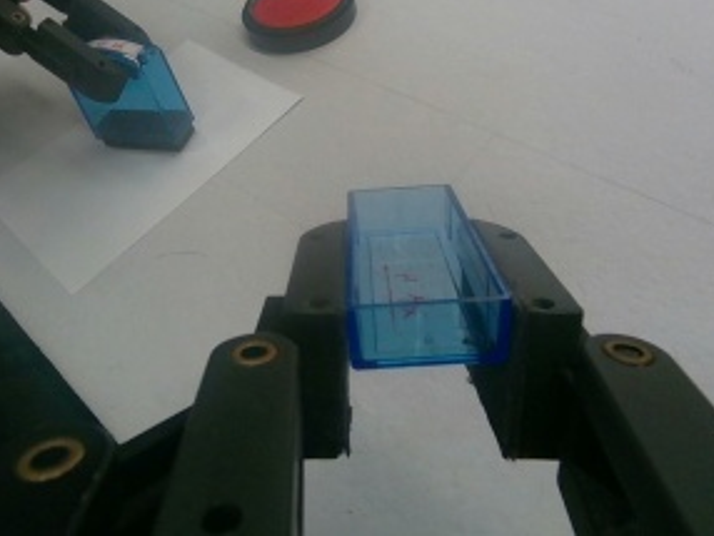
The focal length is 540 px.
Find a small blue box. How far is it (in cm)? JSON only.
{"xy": [143, 120], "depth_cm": 26.6}
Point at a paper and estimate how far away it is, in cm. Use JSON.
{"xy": [88, 193], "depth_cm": 27.2}
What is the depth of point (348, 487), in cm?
17.1
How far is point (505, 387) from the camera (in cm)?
7.9
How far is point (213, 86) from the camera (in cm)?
30.8
